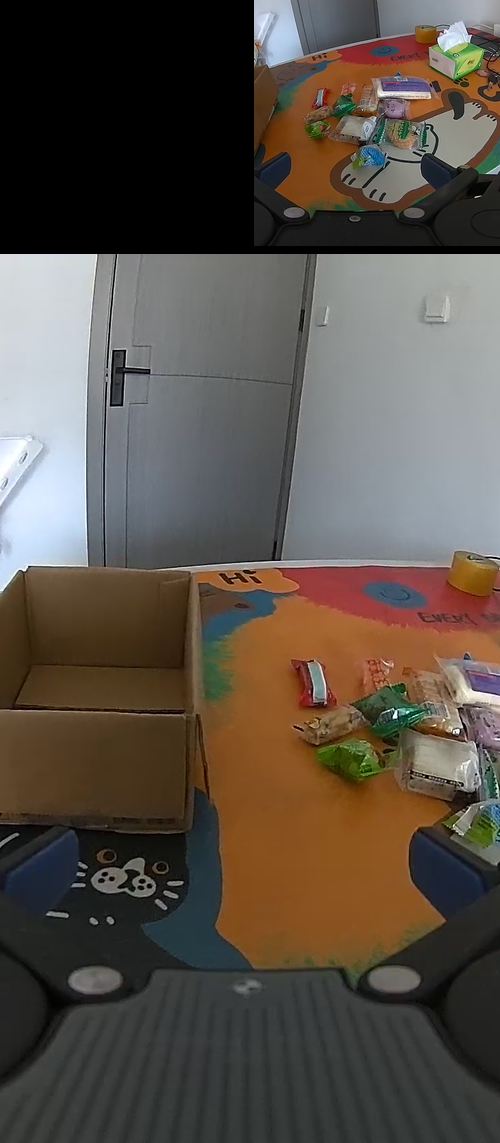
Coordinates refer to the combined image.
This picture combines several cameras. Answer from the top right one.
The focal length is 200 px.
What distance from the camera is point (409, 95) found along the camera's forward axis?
397mm

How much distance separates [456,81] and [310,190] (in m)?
0.398

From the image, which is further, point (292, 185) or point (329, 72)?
point (329, 72)

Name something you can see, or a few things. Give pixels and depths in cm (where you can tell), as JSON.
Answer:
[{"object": "green tissue box", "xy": [456, 60], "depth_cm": 43.0}, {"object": "clear-wrapped sandwich cake", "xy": [353, 130]}, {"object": "small green packet", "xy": [317, 128], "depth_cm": 33.3}, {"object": "purple packet", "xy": [394, 108], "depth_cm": 36.7}, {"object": "red bar", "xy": [320, 97], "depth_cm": 42.6}, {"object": "long purple-labelled pack", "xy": [403, 87], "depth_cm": 39.7}]

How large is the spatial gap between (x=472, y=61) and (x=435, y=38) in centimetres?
24.6

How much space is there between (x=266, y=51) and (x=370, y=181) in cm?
198.7

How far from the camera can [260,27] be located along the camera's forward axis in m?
1.548

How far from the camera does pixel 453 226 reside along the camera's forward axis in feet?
0.172

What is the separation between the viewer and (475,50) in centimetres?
45.8

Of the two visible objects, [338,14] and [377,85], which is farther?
[338,14]

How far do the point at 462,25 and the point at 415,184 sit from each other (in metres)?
0.427

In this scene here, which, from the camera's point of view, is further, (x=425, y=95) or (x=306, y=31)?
(x=306, y=31)

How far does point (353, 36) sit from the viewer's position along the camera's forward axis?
6.649 ft

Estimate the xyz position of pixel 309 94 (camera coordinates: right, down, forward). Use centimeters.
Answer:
(-16.2, -6.8, 46.9)

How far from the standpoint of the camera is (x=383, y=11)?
71.55 inches

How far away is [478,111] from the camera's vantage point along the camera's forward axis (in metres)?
0.380

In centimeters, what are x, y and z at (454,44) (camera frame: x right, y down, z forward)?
(20.0, -19.2, 46.5)

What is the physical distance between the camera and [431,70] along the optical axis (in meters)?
0.514
